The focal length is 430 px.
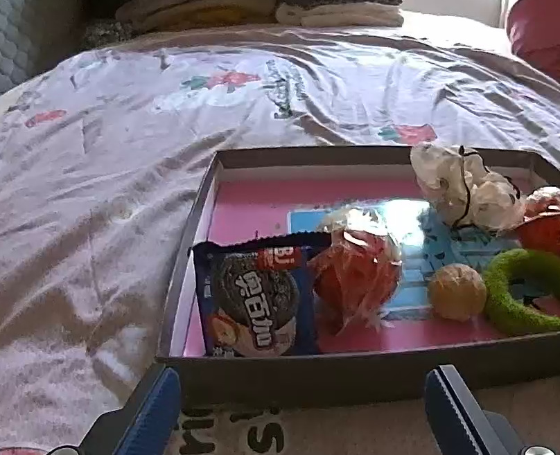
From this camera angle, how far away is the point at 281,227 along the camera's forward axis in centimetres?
31.3

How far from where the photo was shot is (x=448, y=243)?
284 mm

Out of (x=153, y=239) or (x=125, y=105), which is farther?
(x=125, y=105)

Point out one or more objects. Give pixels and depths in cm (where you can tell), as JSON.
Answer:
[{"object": "green ring", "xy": [542, 293]}, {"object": "cookie packet", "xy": [254, 300], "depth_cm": 19.3}, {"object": "shallow tray", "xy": [383, 373], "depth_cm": 17.5}, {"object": "bedsheet", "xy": [2, 235], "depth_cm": 31.1}]

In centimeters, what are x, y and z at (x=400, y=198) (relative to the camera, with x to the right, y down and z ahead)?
(9.8, -2.5, 34.1)

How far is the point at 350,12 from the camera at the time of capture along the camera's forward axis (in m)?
1.127

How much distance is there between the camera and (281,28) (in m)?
1.000

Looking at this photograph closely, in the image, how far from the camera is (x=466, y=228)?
30.0 centimetres

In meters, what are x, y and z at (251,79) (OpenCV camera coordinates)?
(-0.044, -0.221, 0.611)

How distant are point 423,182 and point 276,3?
3.579 feet

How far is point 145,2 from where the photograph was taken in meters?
1.137

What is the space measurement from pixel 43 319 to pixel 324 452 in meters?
0.189

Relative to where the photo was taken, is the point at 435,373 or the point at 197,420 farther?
the point at 197,420

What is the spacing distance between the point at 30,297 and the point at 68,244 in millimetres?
55

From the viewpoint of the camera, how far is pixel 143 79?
647 mm

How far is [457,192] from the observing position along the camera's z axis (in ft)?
0.849

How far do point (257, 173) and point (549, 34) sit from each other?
77.9 cm

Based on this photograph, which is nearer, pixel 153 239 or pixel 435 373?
pixel 435 373
